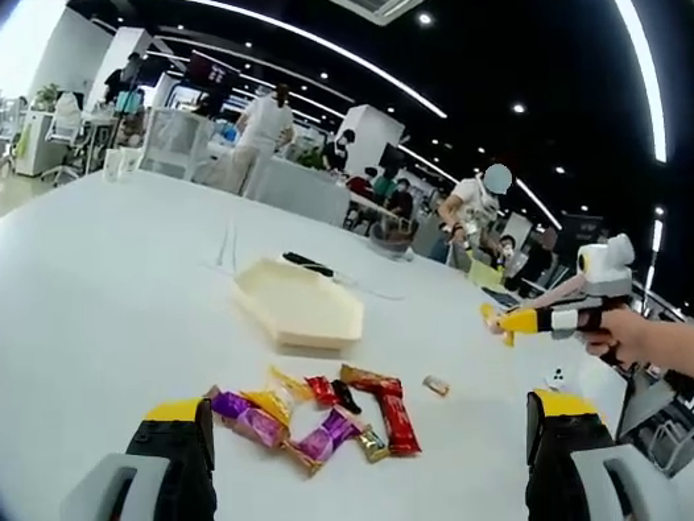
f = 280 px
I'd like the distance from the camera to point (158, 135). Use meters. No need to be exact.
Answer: Around 1.55 m
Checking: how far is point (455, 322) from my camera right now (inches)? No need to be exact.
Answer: Around 27 in
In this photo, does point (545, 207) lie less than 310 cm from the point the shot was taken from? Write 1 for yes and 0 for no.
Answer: 0
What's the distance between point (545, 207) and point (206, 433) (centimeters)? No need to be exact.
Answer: Around 650 cm
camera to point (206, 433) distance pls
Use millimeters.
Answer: Around 84 mm
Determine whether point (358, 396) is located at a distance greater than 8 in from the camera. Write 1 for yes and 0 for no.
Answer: 1
